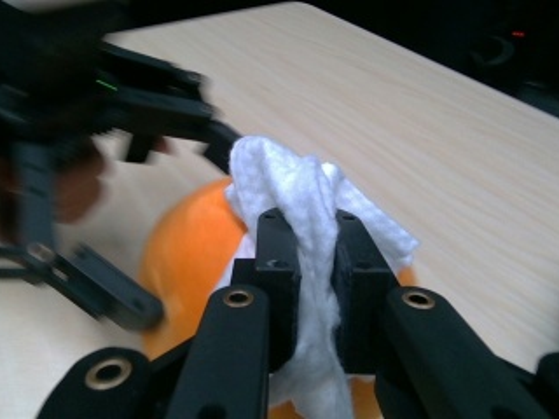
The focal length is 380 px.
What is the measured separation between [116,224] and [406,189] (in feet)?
0.787

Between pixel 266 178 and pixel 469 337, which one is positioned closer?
pixel 469 337

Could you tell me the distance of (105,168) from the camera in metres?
0.200

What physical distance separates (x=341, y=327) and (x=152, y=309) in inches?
2.61

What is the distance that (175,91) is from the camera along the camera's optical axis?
19.2 centimetres

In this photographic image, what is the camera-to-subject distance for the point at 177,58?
473 mm

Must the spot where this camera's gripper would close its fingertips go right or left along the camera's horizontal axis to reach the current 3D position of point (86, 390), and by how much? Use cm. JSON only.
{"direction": "left", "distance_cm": 3.1}

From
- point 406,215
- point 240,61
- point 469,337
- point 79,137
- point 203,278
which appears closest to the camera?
point 469,337

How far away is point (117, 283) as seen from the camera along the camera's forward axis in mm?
132

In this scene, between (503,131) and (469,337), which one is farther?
(503,131)

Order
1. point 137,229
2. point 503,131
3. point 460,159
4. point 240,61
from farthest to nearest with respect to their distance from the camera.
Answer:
point 240,61 → point 503,131 → point 460,159 → point 137,229

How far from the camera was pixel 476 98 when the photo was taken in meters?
0.471

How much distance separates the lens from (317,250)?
0.090m

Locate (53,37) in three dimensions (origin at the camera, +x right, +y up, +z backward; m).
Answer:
(-0.072, 0.055, -0.117)

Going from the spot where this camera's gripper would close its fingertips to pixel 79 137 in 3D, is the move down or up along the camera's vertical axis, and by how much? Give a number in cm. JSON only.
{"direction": "up", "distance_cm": 3.8}

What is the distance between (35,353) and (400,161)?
0.322 meters

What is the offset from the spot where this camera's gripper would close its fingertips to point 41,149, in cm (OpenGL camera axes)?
(-9.4, 2.9, -2.6)

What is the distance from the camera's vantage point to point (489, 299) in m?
0.261

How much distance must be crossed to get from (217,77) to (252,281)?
16.34 inches

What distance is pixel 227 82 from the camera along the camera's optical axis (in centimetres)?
44.1

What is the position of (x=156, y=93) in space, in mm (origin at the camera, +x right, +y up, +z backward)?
(-62, 59, -190)

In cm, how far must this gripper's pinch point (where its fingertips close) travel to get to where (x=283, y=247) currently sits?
3.1

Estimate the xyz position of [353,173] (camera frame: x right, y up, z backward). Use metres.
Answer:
(0.066, 0.032, -0.342)

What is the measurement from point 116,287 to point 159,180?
0.192m

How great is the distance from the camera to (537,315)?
256mm

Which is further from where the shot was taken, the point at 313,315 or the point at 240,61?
the point at 240,61
